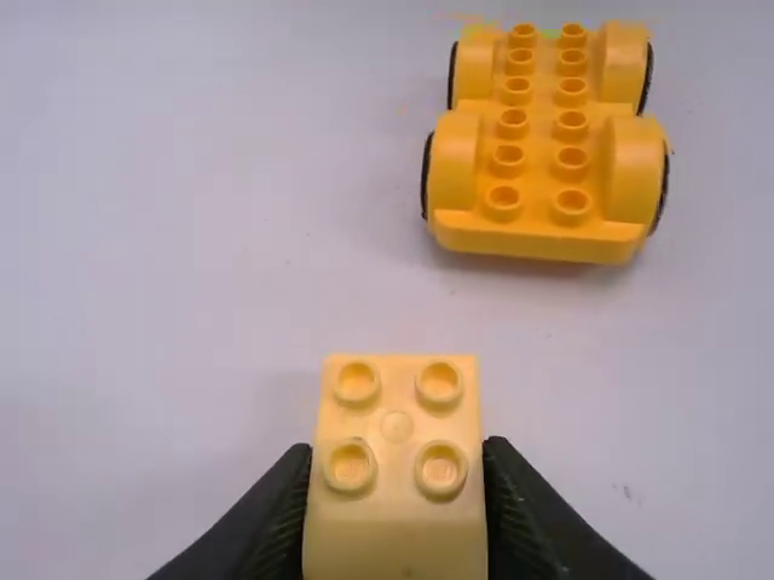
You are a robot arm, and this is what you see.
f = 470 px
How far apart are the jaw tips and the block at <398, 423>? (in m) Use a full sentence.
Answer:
Distance from the claw tips to the block at <398, 423> is estimated at 0.010 m.
